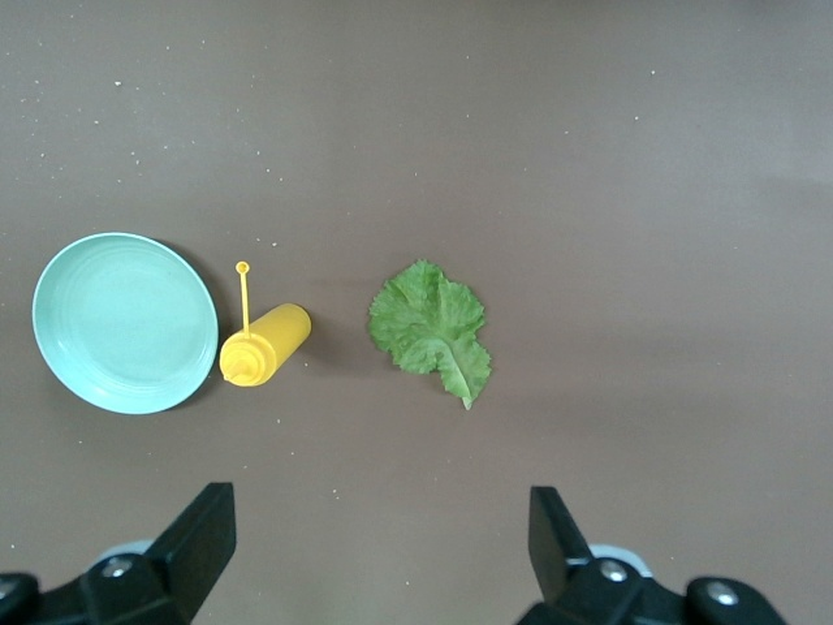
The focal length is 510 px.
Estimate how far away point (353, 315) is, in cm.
55.6
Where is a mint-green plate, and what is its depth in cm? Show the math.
Position in the image: (122, 311)
Opposite edges: (57, 255), (193, 391)
Apparent size = √((193 - 57)² + (391 - 255)²) = 192 px
Actual size ≈ 19.8 cm
Distance from the camera = focal length · actual size / apparent size = 510 · 19.8 / 192 = 52.6 cm
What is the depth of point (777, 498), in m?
0.59
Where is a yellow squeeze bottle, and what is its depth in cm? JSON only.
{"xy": [255, 350], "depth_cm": 41.1}
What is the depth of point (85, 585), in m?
0.10
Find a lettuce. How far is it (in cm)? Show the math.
Position in the image: (426, 318)
Opposite edges: (380, 291), (488, 363)
Apparent size = √((488 - 380)² + (363 - 291)²) = 130 px
Actual size ≈ 14.4 cm
Distance from the camera = focal length · actual size / apparent size = 510 · 14.4 / 130 = 56.5 cm
